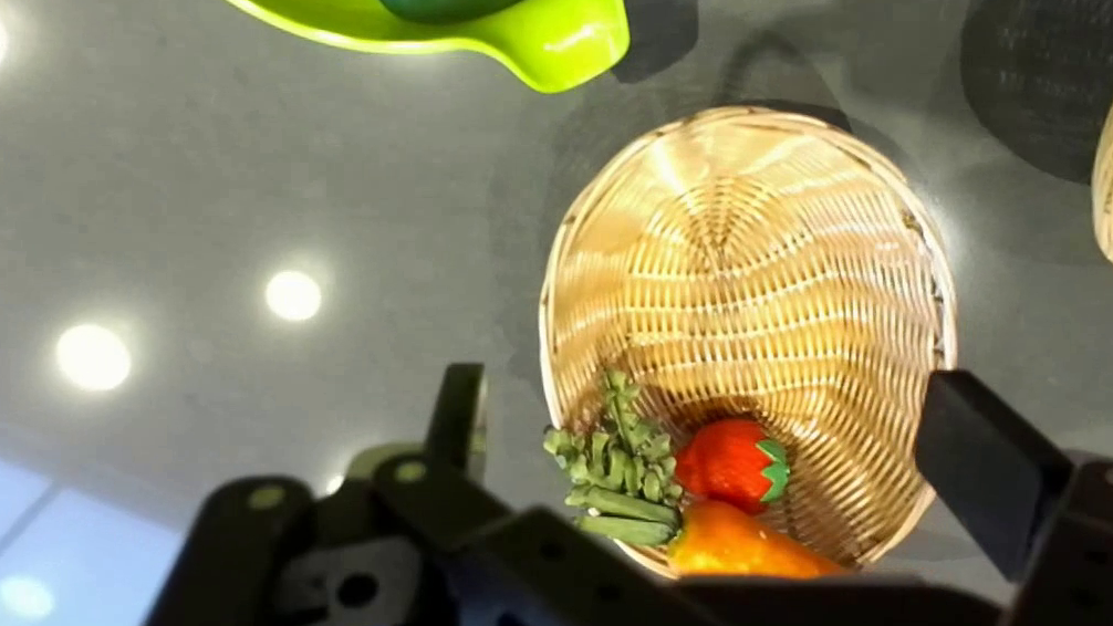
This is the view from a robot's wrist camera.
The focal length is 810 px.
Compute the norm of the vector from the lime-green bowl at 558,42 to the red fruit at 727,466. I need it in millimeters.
~198 mm.
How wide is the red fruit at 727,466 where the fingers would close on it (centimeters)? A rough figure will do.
~5 cm.
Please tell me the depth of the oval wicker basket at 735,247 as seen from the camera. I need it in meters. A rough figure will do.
~0.35 m.
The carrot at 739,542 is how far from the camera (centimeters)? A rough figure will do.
~33 cm.
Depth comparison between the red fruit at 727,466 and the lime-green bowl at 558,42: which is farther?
The red fruit.
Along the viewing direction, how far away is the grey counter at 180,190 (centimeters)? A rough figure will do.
~37 cm.
